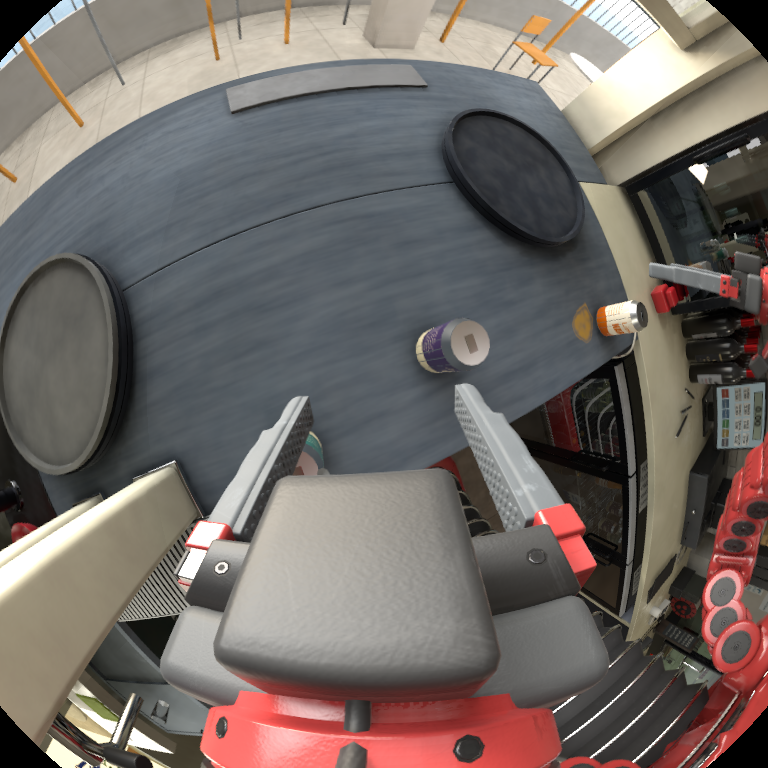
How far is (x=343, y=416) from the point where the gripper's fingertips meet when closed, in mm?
269

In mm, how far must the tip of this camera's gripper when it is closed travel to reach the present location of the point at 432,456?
319

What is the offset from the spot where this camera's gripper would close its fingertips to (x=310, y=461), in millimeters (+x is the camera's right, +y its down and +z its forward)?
(-77, 71, 138)

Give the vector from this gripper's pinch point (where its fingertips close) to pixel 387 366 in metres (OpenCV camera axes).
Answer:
(0.006, -0.037, 0.274)

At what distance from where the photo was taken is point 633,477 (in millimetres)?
747

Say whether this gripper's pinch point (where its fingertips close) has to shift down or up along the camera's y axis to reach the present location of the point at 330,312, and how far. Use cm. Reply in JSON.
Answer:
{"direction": "up", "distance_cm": 11.4}

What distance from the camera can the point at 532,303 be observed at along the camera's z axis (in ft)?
1.65

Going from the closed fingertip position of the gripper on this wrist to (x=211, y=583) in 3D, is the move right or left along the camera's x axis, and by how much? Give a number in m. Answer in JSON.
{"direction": "left", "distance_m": 0.036}

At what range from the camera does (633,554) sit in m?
0.79

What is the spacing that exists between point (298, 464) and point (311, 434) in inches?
3.55

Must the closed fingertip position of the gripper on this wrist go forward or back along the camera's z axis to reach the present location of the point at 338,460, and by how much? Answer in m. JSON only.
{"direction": "forward", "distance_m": 0.259}

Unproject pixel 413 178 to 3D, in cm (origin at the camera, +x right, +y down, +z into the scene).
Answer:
(5.2, -36.5, 45.0)

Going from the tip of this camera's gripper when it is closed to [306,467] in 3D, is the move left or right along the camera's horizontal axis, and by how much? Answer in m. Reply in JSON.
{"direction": "left", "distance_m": 0.082}

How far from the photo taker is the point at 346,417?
0.43 meters

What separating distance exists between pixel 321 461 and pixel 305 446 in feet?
0.08

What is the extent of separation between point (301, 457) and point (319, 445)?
0.247ft

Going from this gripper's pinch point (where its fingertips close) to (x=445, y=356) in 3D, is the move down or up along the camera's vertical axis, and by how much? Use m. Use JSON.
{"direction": "up", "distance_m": 0.044}

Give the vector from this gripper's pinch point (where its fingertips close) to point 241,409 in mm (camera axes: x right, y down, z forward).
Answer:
(-201, 25, 227)

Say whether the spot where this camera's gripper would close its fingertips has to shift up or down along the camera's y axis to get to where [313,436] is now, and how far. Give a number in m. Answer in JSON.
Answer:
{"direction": "down", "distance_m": 0.058}

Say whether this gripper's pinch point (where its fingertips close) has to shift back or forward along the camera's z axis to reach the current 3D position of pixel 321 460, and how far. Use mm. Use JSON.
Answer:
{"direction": "forward", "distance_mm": 154}
